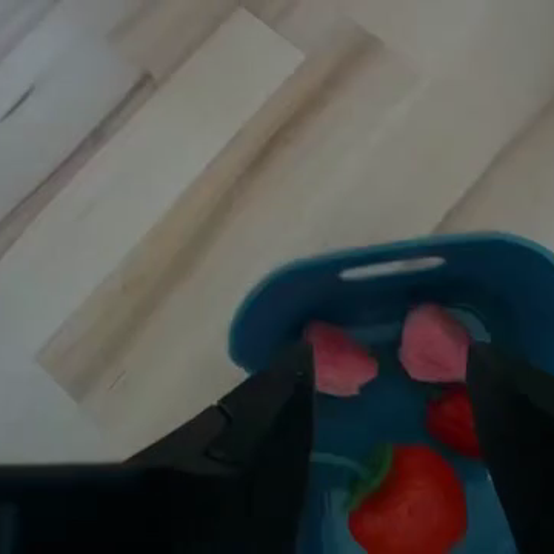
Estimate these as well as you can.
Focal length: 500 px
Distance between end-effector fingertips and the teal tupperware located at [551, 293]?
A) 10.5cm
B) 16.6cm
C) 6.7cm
C

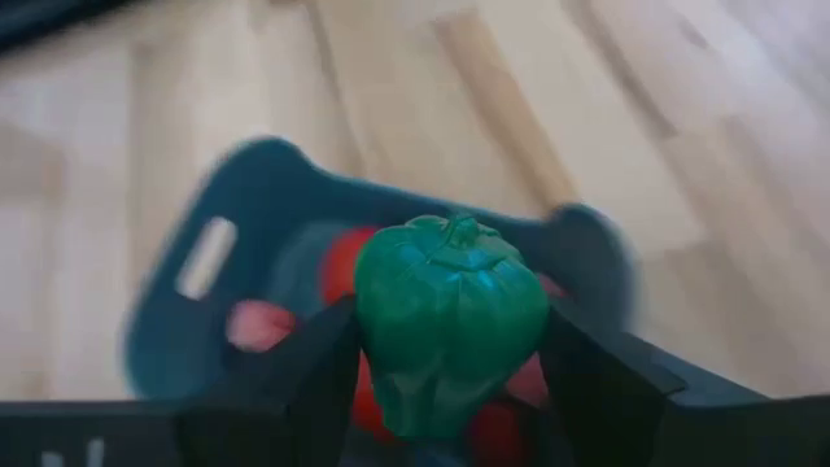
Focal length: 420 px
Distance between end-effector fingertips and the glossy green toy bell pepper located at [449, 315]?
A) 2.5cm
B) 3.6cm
A

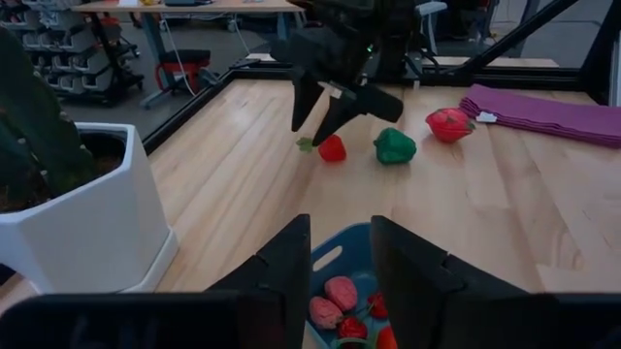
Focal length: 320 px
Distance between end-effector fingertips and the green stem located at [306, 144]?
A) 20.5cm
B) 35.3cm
B

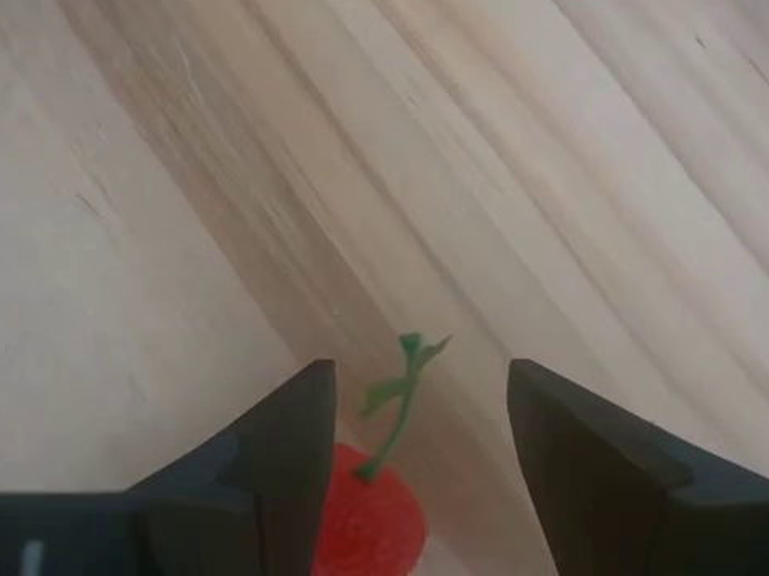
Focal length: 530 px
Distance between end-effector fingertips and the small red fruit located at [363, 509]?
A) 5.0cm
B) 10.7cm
A

